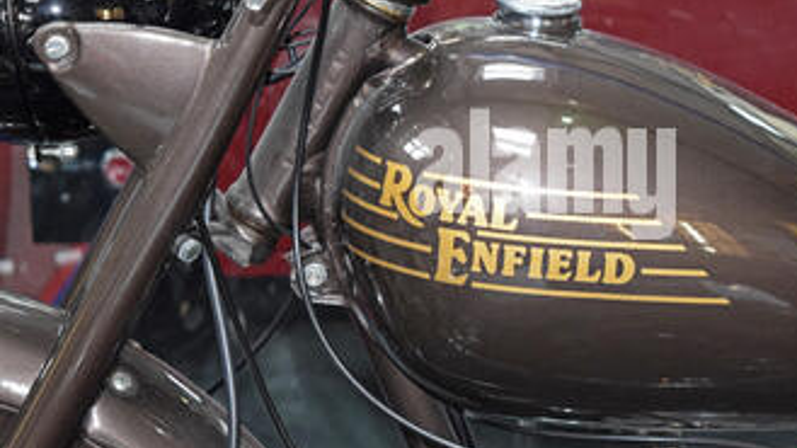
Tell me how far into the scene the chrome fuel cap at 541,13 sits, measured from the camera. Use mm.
1404
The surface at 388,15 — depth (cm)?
139.3
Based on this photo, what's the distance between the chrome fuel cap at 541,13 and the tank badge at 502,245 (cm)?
18.1
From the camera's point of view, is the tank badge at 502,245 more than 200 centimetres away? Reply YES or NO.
NO
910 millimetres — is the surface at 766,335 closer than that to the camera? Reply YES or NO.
NO
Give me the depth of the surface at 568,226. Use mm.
1327
